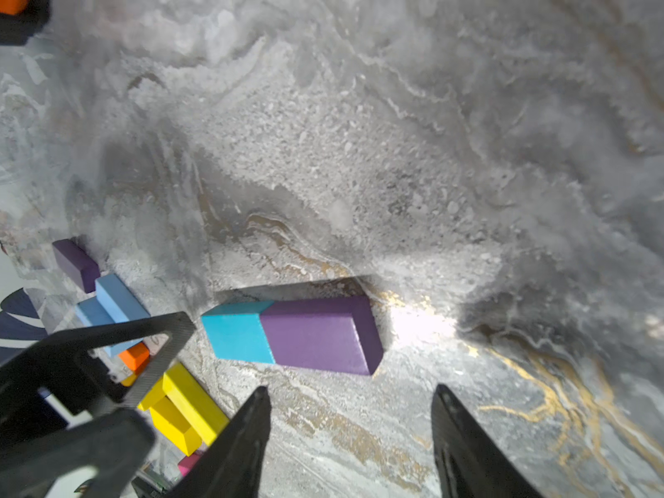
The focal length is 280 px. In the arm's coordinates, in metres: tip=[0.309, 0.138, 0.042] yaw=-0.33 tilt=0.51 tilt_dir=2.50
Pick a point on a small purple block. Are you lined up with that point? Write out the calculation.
Small purple block: at (322, 334)
Where the gripper would land: (395, 339)
Gap right in the image ≈ -0.029 m
Gap up in the image ≈ 0.002 m
Image right, in the arm's axes = (cos(yaw), sin(yaw)) = (cos(-0.33), sin(-0.33)) = (0.946, -0.324)
Image up, in the arm's axes = (-sin(yaw), cos(yaw)) = (0.324, 0.946)
Move = gap right * image right + gap up * image up = -0.029 * (0.946, -0.324) + 0.002 * (0.324, 0.946) = (-0.027, 0.011) m
Target = tip + move = (0.309, 0.138) + (-0.027, 0.011) = (0.282, 0.149) m
Distance to move = sqrt((-0.027)^2 + 0.011^2) = 0.029 m
Lined up (within 0.02 m)? 0.029 >= 0.02, so no
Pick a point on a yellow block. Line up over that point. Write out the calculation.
Yellow block: at (187, 395)
Where the gripper would land: (395, 339)
Gap right in the image ≈ -0.179 m
Gap up in the image ≈ -0.112 m
Image right, in the arm's axes = (cos(yaw), sin(yaw)) = (cos(-0.33), sin(-0.33)) = (0.946, -0.324)
Image up, in the arm's axes = (-sin(yaw), cos(yaw)) = (0.324, 0.946)
Move = gap right * image right + gap up * image up = -0.179 * (0.946, -0.324) + (-0.112) * (0.324, 0.946) = (-0.206, -0.048) m
Target = tip + move = (0.309, 0.138) + (-0.206, -0.048) = (0.103, 0.090) m
Distance to move = sqrt((-0.206)^2 + (-0.048)^2) = 0.212 m
Lined up before the move (within 0.02 m)? 0.212 >= 0.02, so no
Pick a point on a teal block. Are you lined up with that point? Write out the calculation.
Teal block: at (231, 322)
Where the gripper would land: (395, 339)
Gap right in the image ≈ -0.093 m
Gap up in the image ≈ -0.013 m, after correcting for the viewing angle (in raw pixels, the point is above the landing spot)
Image right, in the arm's axes = (cos(yaw), sin(yaw)) = (cos(-0.33), sin(-0.33)) = (0.946, -0.324)
Image up, in the arm's axes = (-sin(yaw), cos(yaw)) = (0.324, 0.946)
Move = gap right * image right + gap up * image up = -0.093 * (0.946, -0.324) + (-0.013) * (0.324, 0.946) = (-0.092, 0.018) m
Target = tip + move = (0.309, 0.138) + (-0.092, 0.018) = (0.217, 0.156) m
Distance to move = sqrt((-0.092)^2 + 0.018^2) = 0.094 m
Lined up (within 0.02 m)? 0.094 >= 0.02, so no
